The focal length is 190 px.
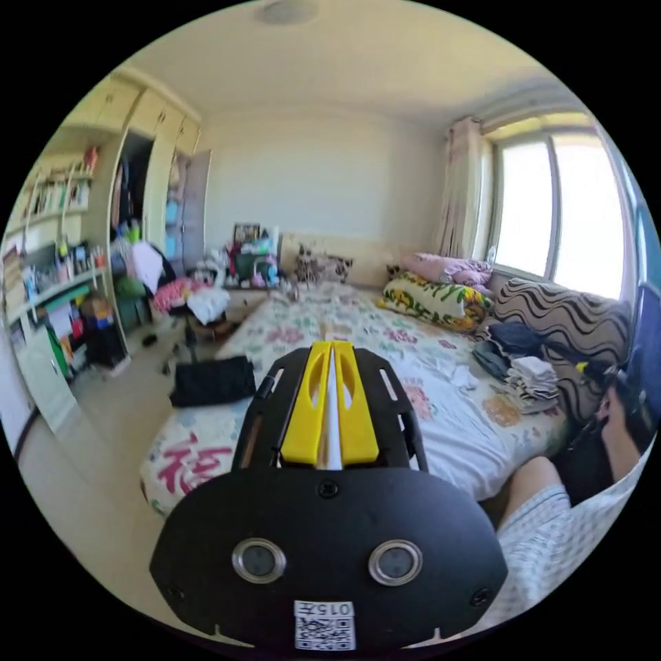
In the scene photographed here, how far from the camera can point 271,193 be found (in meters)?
2.05

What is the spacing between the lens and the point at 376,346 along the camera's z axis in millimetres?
1074

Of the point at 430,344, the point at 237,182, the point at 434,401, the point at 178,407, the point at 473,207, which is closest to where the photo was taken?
the point at 178,407

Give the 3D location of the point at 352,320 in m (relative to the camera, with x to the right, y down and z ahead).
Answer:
(0.153, -0.128, 1.439)

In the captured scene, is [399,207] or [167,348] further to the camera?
[399,207]

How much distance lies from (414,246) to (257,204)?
2202 mm

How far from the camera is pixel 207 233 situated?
2.18 metres

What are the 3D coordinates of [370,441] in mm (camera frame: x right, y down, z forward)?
(14, 38, 64)

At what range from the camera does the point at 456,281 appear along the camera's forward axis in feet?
4.75

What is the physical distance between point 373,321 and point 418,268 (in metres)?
0.88

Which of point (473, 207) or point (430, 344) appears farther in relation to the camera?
point (473, 207)

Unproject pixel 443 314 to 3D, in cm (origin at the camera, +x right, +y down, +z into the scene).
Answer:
(92.1, -19.4, 145.3)

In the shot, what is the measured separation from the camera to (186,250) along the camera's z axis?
2.23 m

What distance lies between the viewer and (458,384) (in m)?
0.79

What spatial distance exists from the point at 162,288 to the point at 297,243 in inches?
65.56

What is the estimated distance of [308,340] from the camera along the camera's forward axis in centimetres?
109.4

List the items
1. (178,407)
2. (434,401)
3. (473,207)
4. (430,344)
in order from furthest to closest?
(473,207) → (430,344) → (434,401) → (178,407)

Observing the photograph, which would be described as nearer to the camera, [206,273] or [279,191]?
[206,273]

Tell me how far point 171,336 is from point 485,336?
3.21 metres

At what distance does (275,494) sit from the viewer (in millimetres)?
43

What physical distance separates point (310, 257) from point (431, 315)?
4.935 feet

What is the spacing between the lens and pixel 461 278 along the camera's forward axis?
141.2 cm

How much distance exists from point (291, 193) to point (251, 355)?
2.27 meters
